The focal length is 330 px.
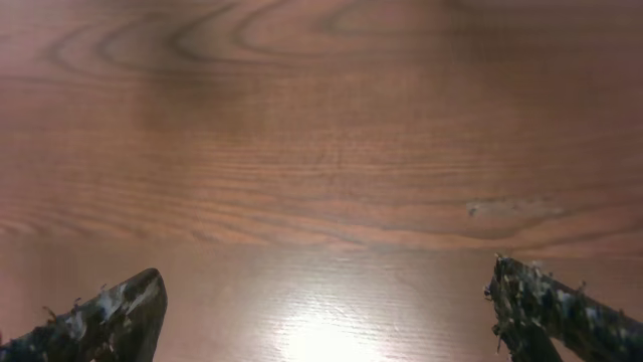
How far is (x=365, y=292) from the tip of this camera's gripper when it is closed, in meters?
0.265

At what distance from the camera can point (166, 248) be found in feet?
1.315

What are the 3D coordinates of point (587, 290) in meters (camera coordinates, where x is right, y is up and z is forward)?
(0.245, -0.101, 0.294)

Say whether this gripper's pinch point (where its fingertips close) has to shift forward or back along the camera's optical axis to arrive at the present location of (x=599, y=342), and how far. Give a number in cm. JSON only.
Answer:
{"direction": "back", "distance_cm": 3.4}

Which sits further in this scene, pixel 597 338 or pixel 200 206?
pixel 200 206

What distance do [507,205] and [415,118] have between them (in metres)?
0.123

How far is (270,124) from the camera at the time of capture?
0.374 metres

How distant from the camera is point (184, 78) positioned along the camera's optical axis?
0.404 m

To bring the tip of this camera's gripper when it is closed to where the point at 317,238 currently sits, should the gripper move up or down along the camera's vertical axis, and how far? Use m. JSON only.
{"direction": "down", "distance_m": 0.030}

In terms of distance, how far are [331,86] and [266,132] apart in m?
0.089

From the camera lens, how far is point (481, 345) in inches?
12.32

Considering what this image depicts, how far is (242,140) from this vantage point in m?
0.381

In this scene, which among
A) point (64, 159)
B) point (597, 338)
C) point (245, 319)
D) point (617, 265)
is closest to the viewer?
point (597, 338)

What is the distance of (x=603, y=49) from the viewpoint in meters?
0.299

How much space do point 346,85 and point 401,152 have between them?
0.094 meters

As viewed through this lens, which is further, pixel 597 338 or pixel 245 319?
pixel 245 319

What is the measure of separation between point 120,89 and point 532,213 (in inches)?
19.83

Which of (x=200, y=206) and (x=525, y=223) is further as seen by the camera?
(x=200, y=206)

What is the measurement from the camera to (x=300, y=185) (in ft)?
1.189

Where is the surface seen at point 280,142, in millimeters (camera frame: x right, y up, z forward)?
(-43, 42, 370)

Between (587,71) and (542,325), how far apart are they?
33.1 centimetres

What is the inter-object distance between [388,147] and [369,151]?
2.0cm

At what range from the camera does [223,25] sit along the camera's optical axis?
39.4cm

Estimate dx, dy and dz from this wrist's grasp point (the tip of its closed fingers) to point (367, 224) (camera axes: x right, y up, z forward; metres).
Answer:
(0.051, -0.013, 0.249)

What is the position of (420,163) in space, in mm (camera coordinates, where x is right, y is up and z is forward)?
(104, 16, 333)

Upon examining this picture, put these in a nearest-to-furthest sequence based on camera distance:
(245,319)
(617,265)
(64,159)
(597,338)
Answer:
(597,338), (617,265), (245,319), (64,159)

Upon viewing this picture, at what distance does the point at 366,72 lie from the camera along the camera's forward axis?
1.150 feet
